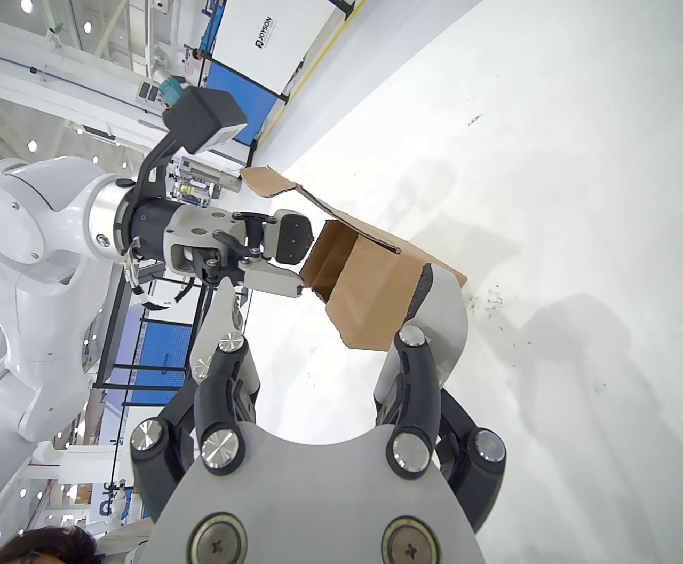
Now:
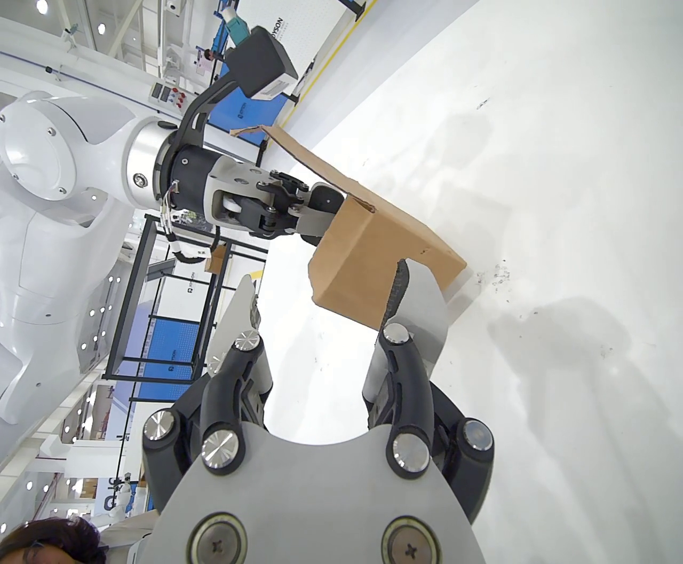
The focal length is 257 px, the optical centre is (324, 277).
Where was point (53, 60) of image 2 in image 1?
[37, 60]
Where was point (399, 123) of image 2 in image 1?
[390, 134]
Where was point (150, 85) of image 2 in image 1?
[137, 84]
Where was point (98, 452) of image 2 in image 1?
[92, 457]
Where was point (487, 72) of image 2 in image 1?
[479, 86]
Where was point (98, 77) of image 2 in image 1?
[84, 76]
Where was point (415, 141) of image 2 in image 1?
[407, 153]
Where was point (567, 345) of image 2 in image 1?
[560, 378]
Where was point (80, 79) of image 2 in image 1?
[65, 79]
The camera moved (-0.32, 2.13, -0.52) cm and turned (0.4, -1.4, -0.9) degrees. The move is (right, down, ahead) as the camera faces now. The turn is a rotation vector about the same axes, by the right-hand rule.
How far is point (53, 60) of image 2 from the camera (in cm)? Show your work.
Same point in image 1: (37, 60)
Lens distortion: too large to triangulate
Estimated depth ≈ 254.8 cm
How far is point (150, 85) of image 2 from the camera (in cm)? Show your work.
Same point in image 1: (137, 84)
Lens distortion: too large to triangulate
Estimated depth ≈ 287.5 cm
